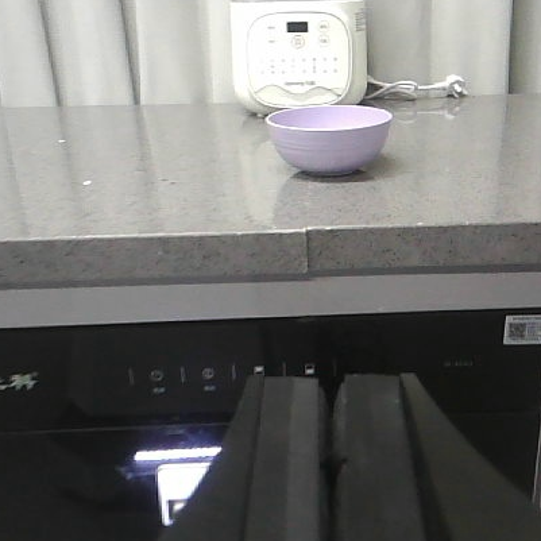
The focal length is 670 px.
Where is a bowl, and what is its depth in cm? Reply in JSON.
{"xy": [335, 139], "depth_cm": 65.5}
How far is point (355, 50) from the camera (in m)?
0.967
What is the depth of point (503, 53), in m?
1.141
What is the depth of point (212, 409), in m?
0.643
